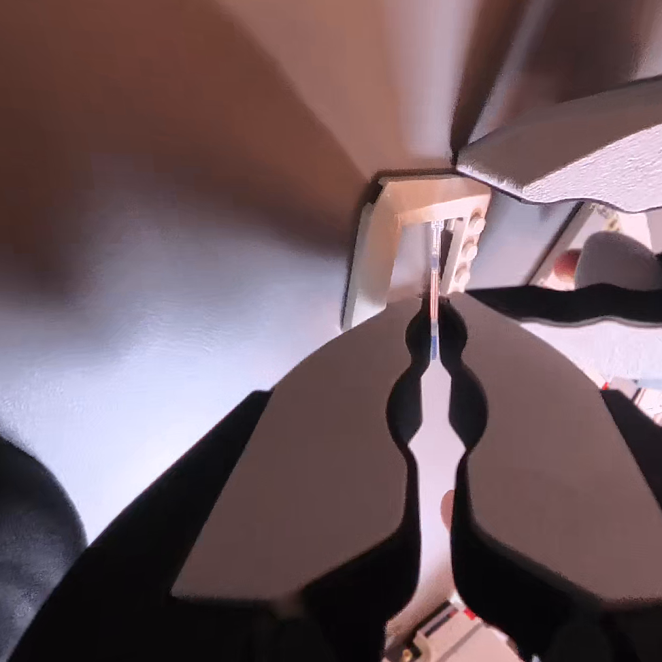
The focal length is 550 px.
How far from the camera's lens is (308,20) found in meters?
0.097

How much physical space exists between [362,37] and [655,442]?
0.089 meters

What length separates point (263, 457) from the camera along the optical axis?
86 mm

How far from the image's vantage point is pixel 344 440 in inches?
3.41

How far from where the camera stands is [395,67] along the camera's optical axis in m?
0.112

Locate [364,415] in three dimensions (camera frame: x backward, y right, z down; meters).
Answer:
(-0.091, 0.006, 0.014)

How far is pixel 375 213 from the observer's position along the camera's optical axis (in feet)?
0.413

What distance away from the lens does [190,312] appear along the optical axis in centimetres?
11.4

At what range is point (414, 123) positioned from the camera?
4.83 inches

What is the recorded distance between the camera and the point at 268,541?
7.3 cm

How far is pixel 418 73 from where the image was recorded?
0.117m

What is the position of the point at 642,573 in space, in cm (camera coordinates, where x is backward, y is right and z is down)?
(-5.9, 3.8, 2.9)

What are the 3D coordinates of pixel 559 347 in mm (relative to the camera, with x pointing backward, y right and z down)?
(-148, 66, 5)
